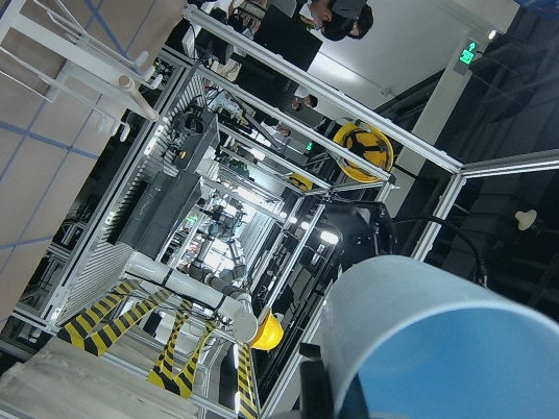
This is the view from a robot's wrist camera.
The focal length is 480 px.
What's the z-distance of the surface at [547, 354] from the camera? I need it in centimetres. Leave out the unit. 15.9
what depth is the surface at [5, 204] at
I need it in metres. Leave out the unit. 0.905
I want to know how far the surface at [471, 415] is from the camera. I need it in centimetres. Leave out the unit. 18.8
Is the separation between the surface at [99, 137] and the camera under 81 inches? yes
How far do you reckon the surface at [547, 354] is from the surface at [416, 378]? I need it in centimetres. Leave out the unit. 7.0
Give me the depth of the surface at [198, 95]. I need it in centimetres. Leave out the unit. 221.1
